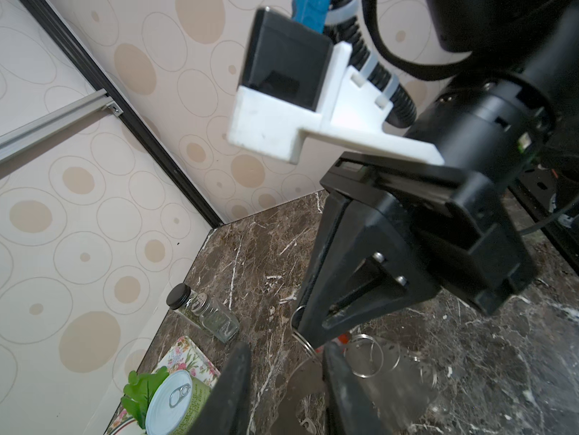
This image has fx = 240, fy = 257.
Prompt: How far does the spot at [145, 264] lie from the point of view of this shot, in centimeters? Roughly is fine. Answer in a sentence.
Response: The spot at [145, 264] appears at a camera distance of 61 cm.

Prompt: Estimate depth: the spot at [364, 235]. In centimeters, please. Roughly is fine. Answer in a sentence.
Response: From where the picture was taken, the spot at [364, 235] is about 11 cm away.

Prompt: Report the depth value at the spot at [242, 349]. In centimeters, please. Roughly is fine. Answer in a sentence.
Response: In this image, the depth of the spot at [242, 349] is roughly 9 cm.

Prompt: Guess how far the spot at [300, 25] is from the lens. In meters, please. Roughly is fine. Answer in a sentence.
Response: From the viewpoint of this photo, the spot at [300, 25] is 0.08 m away.

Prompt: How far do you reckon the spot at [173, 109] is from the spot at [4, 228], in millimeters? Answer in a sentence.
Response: Measured point to point, the spot at [173, 109] and the spot at [4, 228] are 406 mm apart.

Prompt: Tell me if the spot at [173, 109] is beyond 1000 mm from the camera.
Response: no

